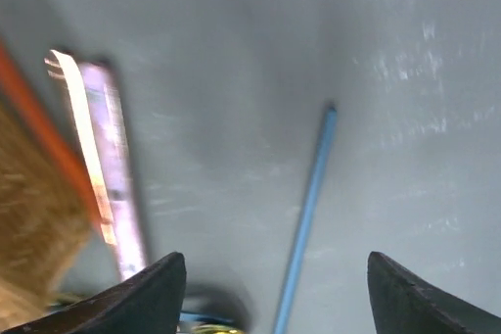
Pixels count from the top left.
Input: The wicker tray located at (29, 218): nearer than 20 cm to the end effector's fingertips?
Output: yes
